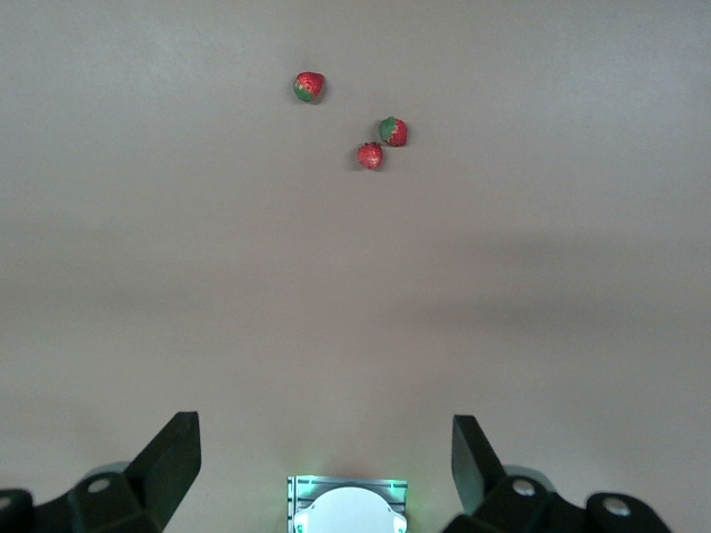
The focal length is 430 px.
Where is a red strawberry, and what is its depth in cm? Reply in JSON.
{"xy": [309, 82], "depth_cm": 48.9}
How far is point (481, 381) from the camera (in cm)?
63.8
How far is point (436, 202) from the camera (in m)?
0.556
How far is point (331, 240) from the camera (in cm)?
57.2
